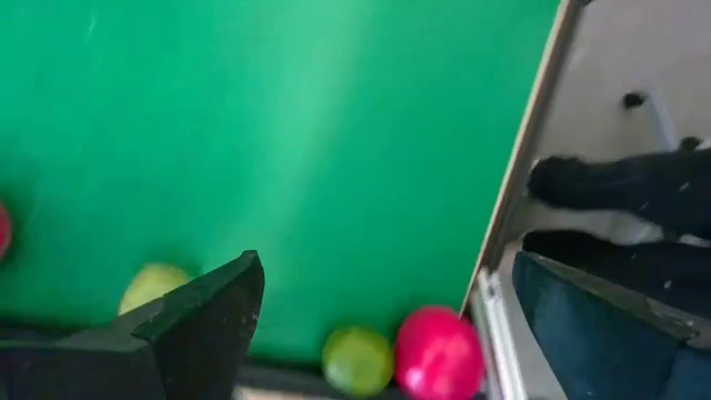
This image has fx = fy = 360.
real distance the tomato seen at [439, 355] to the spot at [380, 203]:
12.0 centimeters
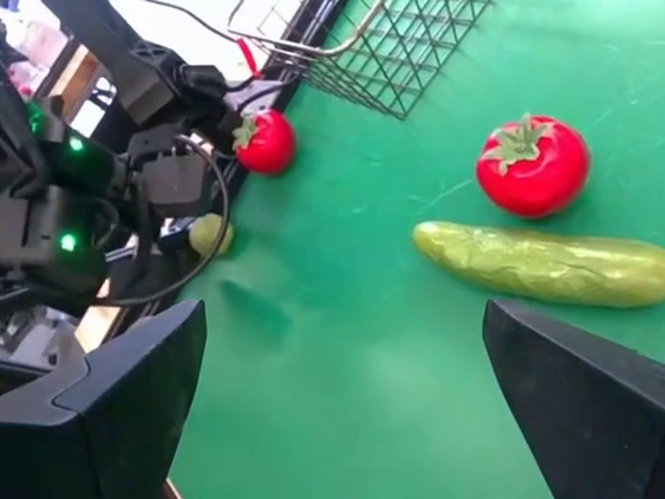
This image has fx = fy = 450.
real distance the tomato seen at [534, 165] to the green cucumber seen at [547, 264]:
6.3 centimeters
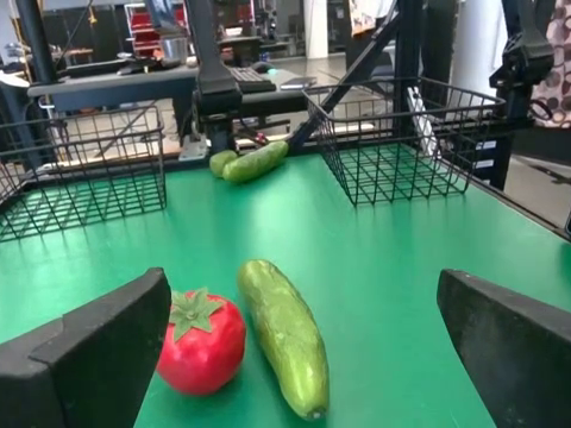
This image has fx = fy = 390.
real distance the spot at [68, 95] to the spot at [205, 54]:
56.7 centimeters
